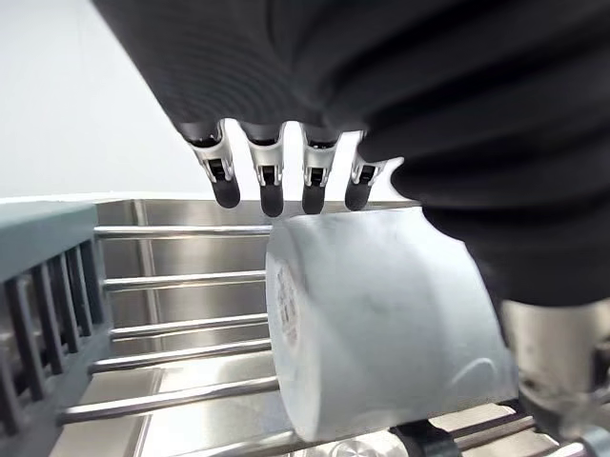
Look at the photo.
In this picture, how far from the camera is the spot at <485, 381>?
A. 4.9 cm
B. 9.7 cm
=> B.
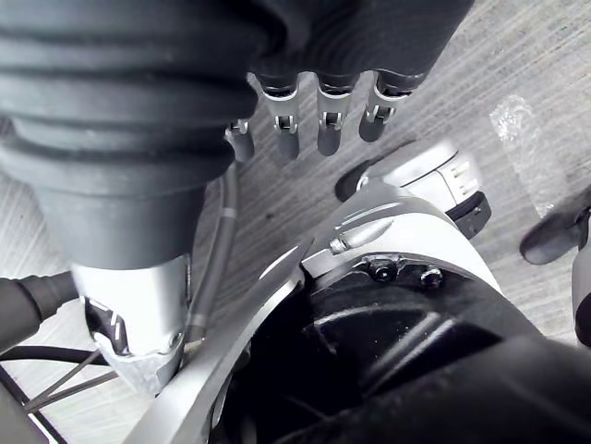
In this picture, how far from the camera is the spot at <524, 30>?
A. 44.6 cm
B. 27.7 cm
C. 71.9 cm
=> A.
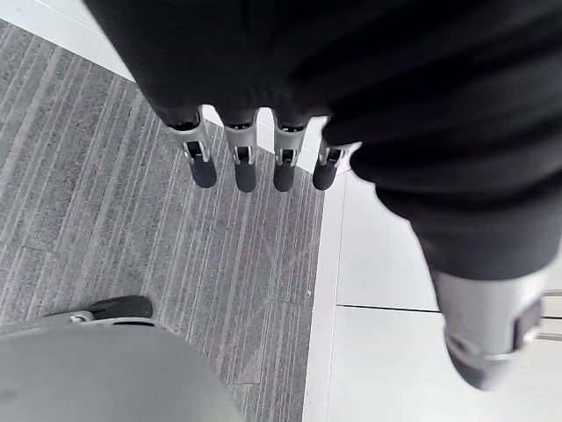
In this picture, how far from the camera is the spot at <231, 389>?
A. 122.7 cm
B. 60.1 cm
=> B.
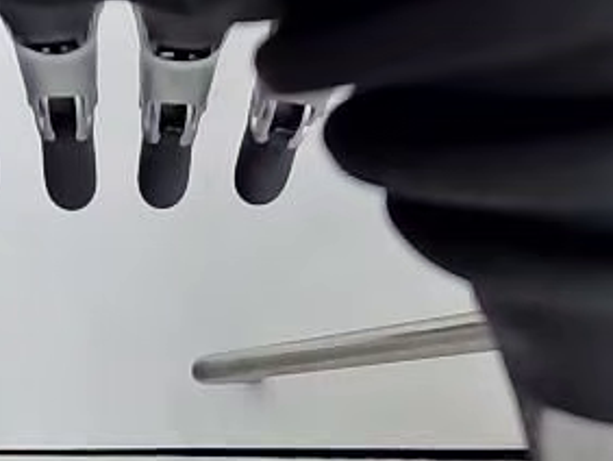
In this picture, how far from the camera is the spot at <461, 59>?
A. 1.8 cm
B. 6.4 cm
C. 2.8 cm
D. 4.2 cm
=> B.
